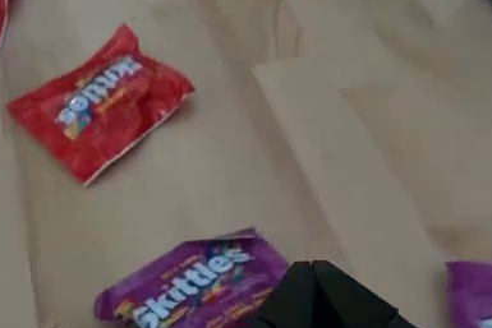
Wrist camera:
Moving from the purple packet at pixel x=196, y=292 to the red packet at pixel x=101, y=98, does the horizontal pixel coordinate increase? no
Is the purple packet at pixel x=196, y=292's pixel column index in the image higher than the red packet at pixel x=101, y=98's? yes
